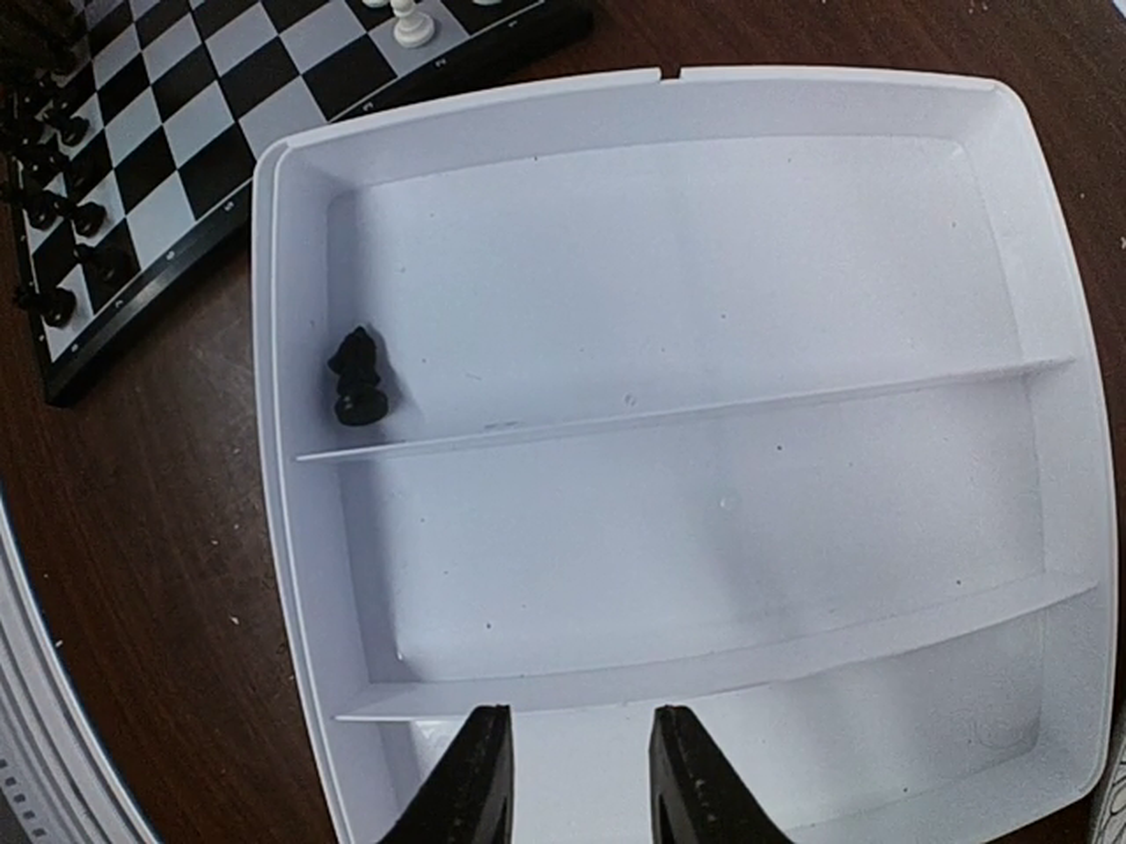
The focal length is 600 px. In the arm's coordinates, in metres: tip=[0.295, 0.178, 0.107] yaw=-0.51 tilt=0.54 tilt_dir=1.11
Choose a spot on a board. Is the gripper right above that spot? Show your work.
Board: pixel (185, 87)
Where the gripper would land: (588, 622)
Error right in the image ~ -0.173 m
Error up in the image ~ 0.216 m
Image right, in the arm's axes = (cos(yaw), sin(yaw)) = (cos(-0.51), sin(-0.51)) = (0.873, -0.488)
Image up, in the arm's axes = (-sin(yaw), cos(yaw)) = (0.488, 0.873)
Move = error right * image right + error up * image up = -0.173 * (0.873, -0.488) + 0.216 * (0.488, 0.873) = (-0.046, 0.273) m
New position = tip + move = (0.295, 0.178) + (-0.046, 0.273) = (0.249, 0.451) m
Distance to move = sqrt((-0.046)**2 + 0.273**2) = 0.277 m
Lined up (within 0.02 m)? 0.277 >= 0.02, so no
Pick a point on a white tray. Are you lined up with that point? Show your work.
White tray: pixel (741, 443)
Where the gripper would land: (588, 622)
Error right in the image ~ 0.050 m
Error up in the image ~ 0.056 m
Image right, in the arm's axes = (cos(yaw), sin(yaw)) = (cos(-0.51), sin(-0.51)) = (0.873, -0.488)
Image up, in the arm's axes = (-sin(yaw), cos(yaw)) = (0.488, 0.873)
Move = error right * image right + error up * image up = 0.050 * (0.873, -0.488) + 0.056 * (0.488, 0.873) = (0.071, 0.024) m
New position = tip + move = (0.295, 0.178) + (0.071, 0.024) = (0.366, 0.202) m
Distance to move = sqrt(0.071**2 + 0.024**2) = 0.075 m
Lined up (within 0.02 m)? 0.075 >= 0.02, so no
